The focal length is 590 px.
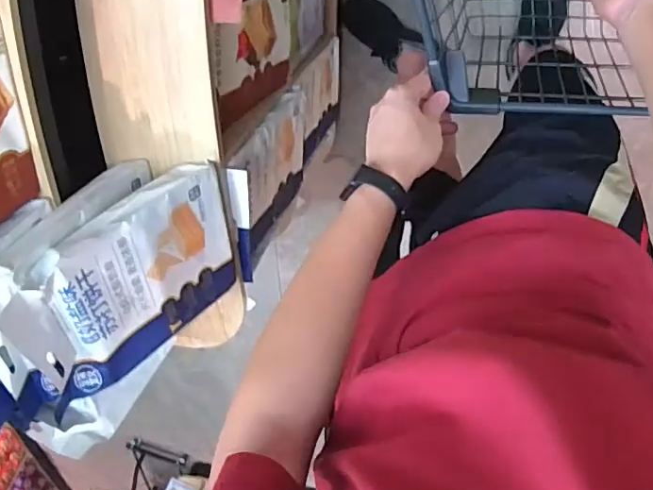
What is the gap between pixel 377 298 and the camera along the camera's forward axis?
0.53 metres

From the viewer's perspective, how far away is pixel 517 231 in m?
0.47

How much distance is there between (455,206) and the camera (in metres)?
0.56

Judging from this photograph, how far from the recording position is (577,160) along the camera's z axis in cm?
51.1

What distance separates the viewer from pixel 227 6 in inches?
25.91

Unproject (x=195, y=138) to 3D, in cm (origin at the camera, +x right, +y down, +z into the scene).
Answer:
(-17.9, -14.2, 76.2)

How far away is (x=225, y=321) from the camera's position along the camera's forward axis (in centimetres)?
96.8

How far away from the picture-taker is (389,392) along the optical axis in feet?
1.23

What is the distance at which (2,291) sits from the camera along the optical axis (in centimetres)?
60.6

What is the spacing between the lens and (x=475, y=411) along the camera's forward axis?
0.32 m

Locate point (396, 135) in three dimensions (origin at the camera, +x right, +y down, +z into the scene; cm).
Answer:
(5.8, -9.4, 49.0)
